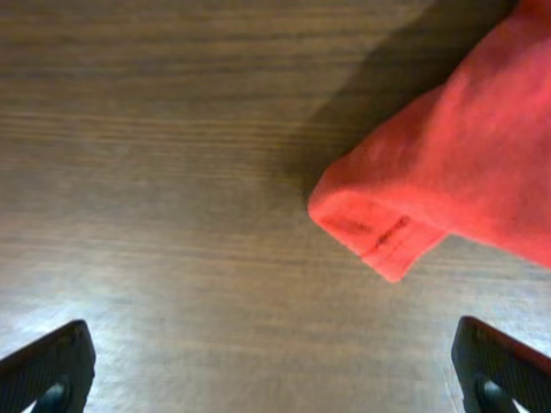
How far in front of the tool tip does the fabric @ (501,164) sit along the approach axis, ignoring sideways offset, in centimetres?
About 4.5 centimetres.
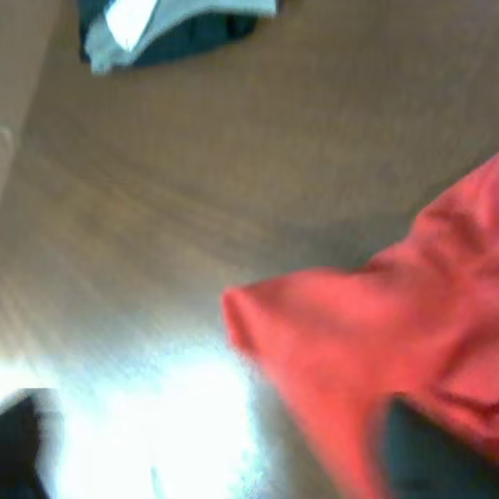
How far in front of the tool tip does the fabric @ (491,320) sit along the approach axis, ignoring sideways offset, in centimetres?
About 9.4 centimetres.
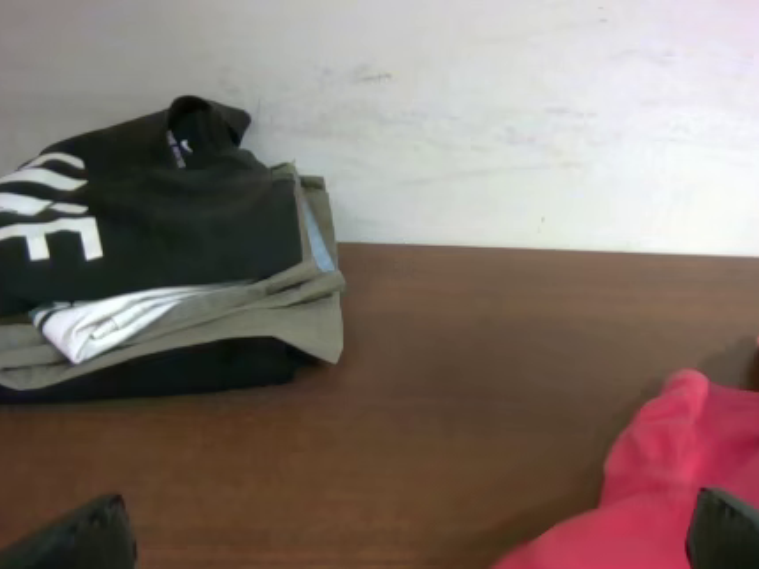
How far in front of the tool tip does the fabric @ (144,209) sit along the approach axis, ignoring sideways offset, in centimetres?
About 34.2 centimetres.
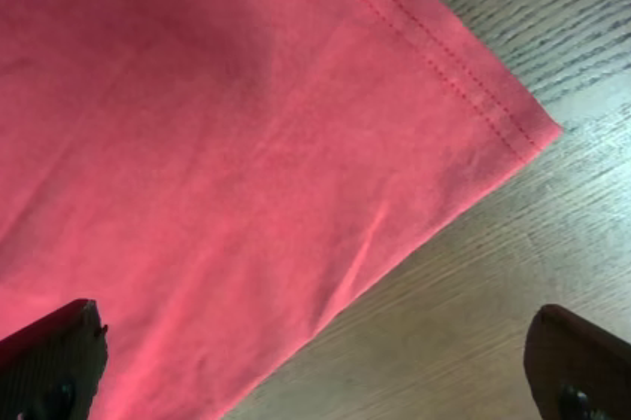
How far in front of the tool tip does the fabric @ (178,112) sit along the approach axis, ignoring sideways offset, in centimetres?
About 7.5 centimetres.
